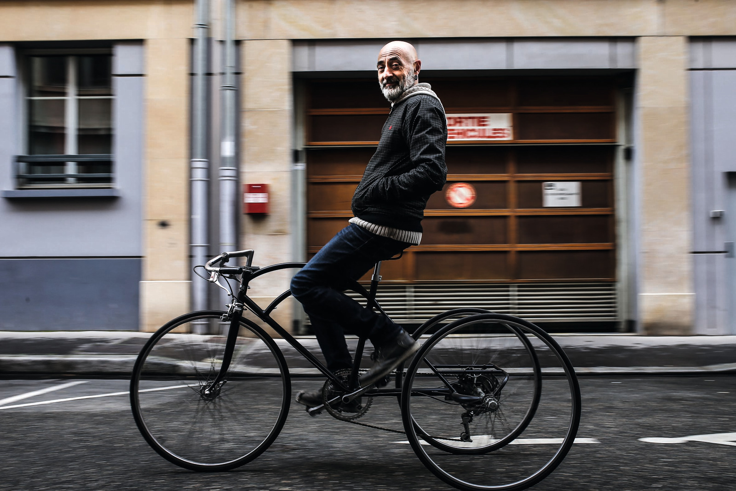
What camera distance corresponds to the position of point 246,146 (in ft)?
28.4

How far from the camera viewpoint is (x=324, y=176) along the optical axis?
898 cm

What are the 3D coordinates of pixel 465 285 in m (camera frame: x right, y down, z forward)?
(1.26, 0.52, 8.91)

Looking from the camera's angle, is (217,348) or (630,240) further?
(630,240)

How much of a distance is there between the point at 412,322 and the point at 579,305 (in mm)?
2199

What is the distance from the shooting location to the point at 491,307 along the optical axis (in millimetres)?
8938

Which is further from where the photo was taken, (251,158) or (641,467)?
(251,158)

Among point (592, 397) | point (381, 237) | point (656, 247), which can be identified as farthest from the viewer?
point (656, 247)

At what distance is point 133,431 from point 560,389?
2.50 metres

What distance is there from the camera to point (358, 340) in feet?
10.7

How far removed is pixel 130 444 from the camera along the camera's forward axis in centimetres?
378

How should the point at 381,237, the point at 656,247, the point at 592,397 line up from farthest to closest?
the point at 656,247 > the point at 592,397 > the point at 381,237

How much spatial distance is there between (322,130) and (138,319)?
11.0 feet

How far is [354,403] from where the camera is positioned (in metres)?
3.22

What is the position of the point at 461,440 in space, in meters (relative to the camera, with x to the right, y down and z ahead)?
(0.44, 0.93, 3.29)

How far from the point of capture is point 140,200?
8742mm

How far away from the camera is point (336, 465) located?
11.0ft

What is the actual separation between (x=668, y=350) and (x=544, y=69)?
12.3 feet

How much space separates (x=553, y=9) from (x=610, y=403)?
5.57m

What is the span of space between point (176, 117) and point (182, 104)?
6.8 inches

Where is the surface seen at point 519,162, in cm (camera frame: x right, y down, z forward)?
(196, -107, 891)

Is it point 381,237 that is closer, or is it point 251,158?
point 381,237

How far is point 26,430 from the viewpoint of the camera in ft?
13.5
